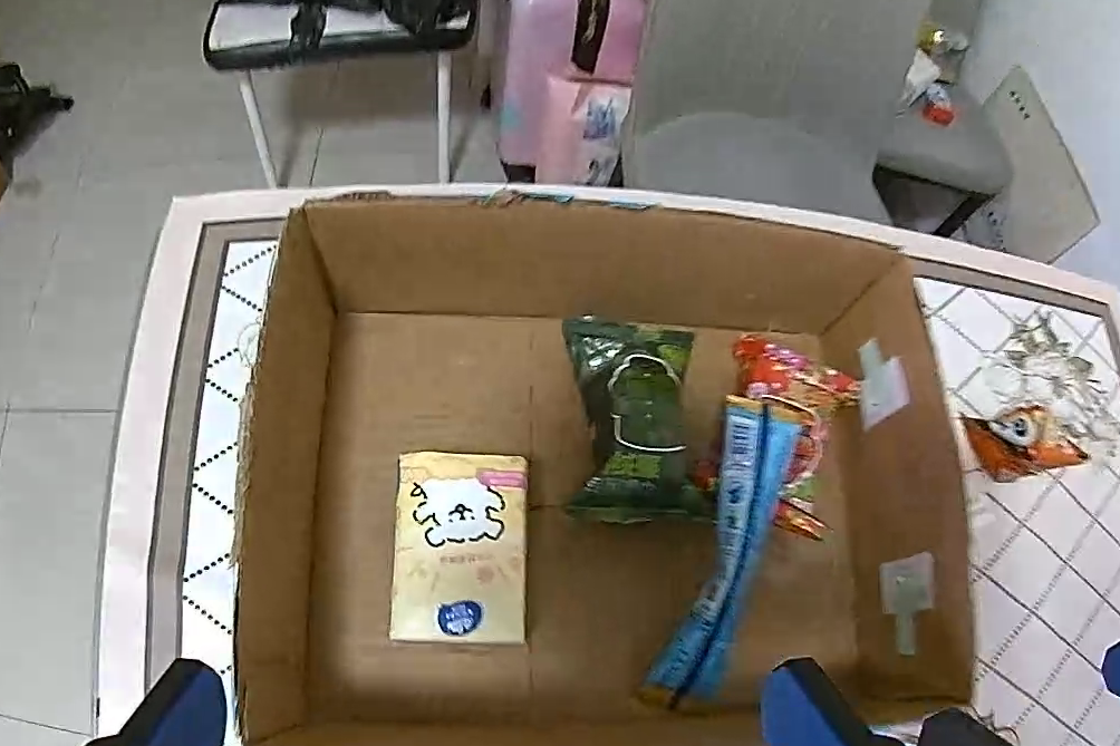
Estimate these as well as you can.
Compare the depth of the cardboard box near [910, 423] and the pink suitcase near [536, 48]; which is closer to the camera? the cardboard box
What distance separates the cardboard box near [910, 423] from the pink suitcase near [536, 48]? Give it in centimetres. roughly 87.3 cm
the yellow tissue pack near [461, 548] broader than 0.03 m yes
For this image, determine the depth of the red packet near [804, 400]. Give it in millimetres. roughly 369 mm
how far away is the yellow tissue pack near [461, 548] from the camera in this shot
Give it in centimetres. roughly 32.2 cm
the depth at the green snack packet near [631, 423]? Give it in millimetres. roughly 348 mm
